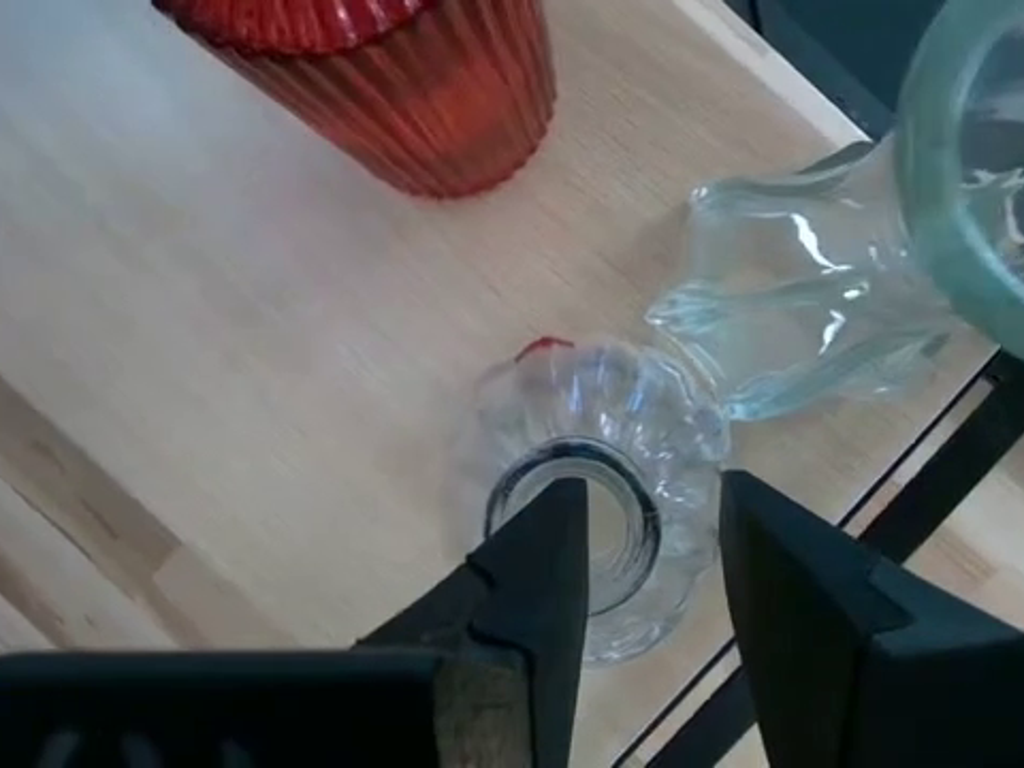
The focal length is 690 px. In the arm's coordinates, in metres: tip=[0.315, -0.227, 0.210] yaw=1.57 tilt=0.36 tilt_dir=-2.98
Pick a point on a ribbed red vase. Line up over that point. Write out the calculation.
Ribbed red vase: at (414, 77)
Going straight down, the gripper lands at: (645, 458)
Gap right in the image ≈ -0.038 m
Gap up in the image ≈ 0.067 m
Image right, in the arm's axes = (cos(yaw), sin(yaw)) = (cos(1.57), sin(1.57)) = (0.001, 1.000)
Image up, in the arm's axes = (-sin(yaw), cos(yaw)) = (-1.000, 0.001)
Move = gap right · image right + gap up · image up = -0.038 · (0.001, 1.000) + 0.067 · (-1.000, 0.001) = (-0.067, -0.038) m
New position = tip + move = (0.315, -0.227) + (-0.067, -0.038) = (0.248, -0.265) m
Distance to move = √((-0.067)² + (-0.038)²) = 0.077 m
Lined up already (within 0.02 m)? 0.077 ≥ 0.02, so no
